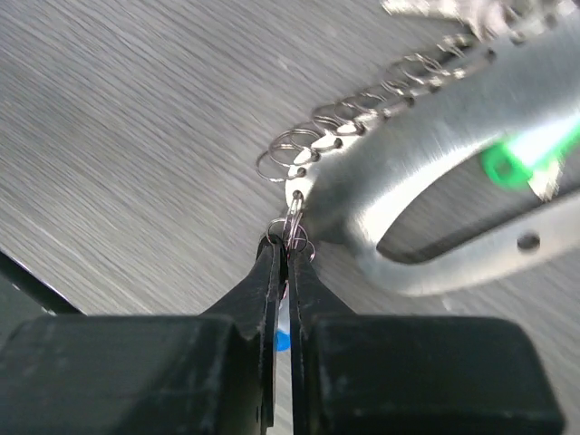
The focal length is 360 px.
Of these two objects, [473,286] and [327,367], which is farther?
[473,286]

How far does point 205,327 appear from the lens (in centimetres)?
4.0

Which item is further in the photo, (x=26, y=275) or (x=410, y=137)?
(x=26, y=275)

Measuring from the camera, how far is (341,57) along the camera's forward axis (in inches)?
5.77

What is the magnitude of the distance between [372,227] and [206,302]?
93 mm

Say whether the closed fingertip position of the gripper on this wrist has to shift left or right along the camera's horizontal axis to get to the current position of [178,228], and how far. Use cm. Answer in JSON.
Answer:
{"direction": "left", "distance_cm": 5.4}

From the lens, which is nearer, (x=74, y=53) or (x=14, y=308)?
(x=74, y=53)

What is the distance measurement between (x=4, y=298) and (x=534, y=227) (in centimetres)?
28.3

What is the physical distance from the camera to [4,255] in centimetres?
20.9

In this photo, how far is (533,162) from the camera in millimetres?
133

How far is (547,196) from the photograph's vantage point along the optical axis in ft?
0.45

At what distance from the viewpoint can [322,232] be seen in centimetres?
15.5

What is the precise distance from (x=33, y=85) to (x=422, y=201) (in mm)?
201

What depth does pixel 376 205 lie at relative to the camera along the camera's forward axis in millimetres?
145

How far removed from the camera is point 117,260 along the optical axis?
0.623ft

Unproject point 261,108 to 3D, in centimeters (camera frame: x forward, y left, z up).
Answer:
(15.8, 1.3, 4.8)

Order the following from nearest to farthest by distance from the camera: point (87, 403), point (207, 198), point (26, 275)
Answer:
point (87, 403) → point (207, 198) → point (26, 275)

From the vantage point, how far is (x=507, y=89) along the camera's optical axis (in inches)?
5.00

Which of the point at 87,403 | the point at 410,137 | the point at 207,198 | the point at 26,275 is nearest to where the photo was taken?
the point at 87,403

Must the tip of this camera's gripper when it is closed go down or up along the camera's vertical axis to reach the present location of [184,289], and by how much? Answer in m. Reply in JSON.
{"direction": "down", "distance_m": 0.020}

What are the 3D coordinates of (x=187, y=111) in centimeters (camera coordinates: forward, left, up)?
(16.6, 4.9, 4.9)

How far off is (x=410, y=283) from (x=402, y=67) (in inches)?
3.51

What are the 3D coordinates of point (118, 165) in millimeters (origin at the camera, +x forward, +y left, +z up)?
(179, 88, 26)

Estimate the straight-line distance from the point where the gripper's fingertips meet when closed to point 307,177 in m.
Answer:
0.04

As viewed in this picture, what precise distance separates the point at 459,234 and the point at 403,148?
0.148 feet

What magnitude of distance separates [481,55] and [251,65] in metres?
0.09

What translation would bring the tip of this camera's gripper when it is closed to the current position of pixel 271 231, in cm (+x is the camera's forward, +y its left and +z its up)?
(1.6, 0.6, 1.1)
